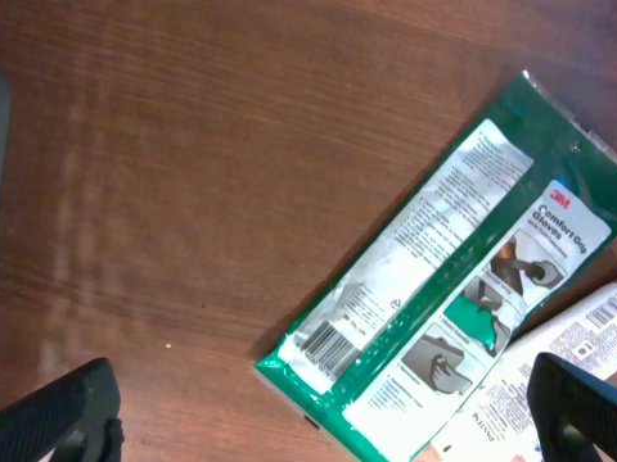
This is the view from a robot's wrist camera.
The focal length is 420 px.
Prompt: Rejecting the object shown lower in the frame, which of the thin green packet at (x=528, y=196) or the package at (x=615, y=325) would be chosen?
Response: the thin green packet

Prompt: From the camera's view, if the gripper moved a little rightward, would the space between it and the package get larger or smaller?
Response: smaller

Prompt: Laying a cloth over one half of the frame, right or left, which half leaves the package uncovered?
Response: left

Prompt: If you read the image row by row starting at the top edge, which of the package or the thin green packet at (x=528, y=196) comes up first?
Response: the thin green packet

